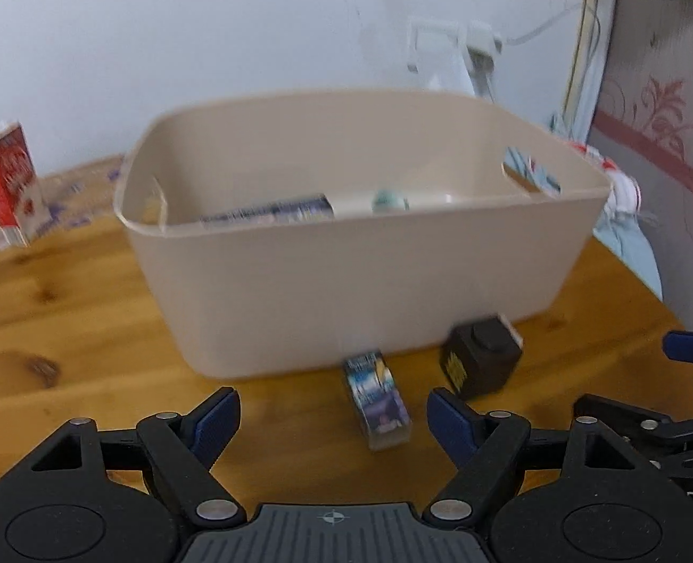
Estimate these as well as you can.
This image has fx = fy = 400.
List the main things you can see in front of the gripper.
Cream bin, small printed box, black cube-like object, red carton
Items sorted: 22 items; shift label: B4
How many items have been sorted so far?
22 items have been sorted so far.
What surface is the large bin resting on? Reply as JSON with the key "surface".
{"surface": "wooden tabletop"}
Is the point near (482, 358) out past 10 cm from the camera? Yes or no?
Yes.
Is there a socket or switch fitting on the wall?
Yes, there is.
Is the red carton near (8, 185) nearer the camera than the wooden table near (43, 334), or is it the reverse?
Looks like the wooden table.
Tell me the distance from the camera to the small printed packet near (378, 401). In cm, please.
Depth: 20.1 cm.
